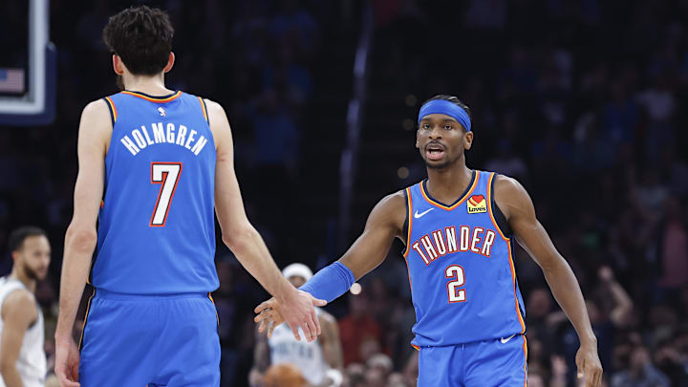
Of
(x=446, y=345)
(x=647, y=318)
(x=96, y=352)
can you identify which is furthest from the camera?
(x=647, y=318)

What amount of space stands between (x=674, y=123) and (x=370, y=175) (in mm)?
4246

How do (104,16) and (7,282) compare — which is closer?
(7,282)

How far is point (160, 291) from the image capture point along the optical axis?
8.00 m

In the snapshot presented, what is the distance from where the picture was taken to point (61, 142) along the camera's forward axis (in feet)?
85.5

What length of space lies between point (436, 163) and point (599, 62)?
18.2 meters

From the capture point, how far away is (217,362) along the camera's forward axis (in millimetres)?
8273

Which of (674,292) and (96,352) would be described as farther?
(674,292)

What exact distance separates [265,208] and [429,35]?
16.4ft

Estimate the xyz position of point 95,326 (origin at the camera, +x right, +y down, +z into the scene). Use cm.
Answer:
(-97, 52, 798)

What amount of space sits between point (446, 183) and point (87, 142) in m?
3.49

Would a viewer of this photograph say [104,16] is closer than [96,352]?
No

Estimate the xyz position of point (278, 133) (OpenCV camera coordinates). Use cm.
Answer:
(-87, -80, 2720)

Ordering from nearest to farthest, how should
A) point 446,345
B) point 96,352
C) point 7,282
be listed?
point 96,352 < point 446,345 < point 7,282

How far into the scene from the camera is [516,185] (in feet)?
35.7

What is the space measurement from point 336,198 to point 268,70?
2.19 m

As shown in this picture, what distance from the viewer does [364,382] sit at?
2033 cm

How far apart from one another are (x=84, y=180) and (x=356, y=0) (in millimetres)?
24811

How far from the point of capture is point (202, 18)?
29984 mm

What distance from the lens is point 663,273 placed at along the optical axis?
2389 cm

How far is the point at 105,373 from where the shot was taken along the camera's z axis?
7910mm

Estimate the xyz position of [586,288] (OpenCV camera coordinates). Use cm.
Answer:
(278, 109, 2345)

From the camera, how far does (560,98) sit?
2780 centimetres
